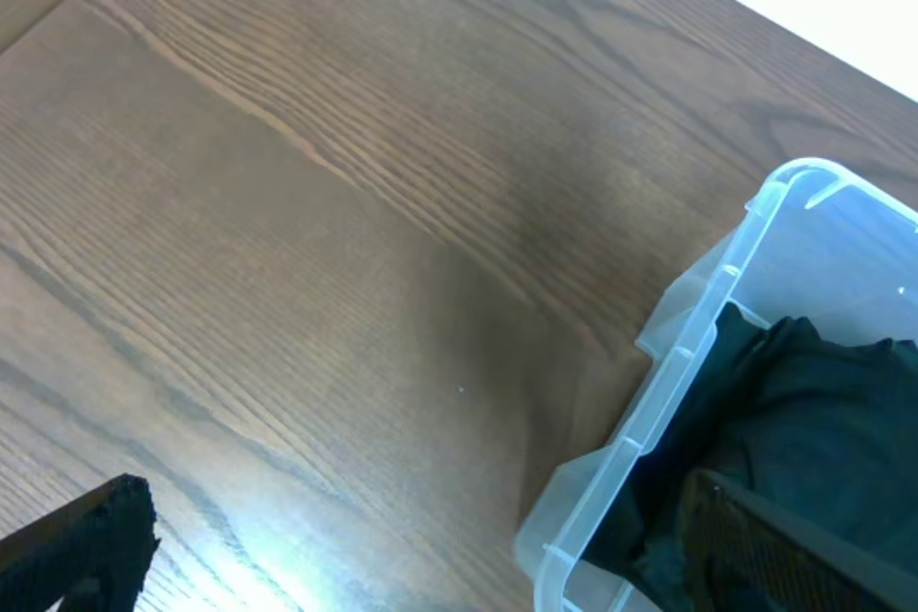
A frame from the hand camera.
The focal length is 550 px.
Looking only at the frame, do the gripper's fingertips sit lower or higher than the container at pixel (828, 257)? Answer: lower
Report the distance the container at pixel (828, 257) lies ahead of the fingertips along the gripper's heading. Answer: 22.8 centimetres
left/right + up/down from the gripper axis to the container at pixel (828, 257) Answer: right: 24.8 centimetres, down: 4.2 centimetres
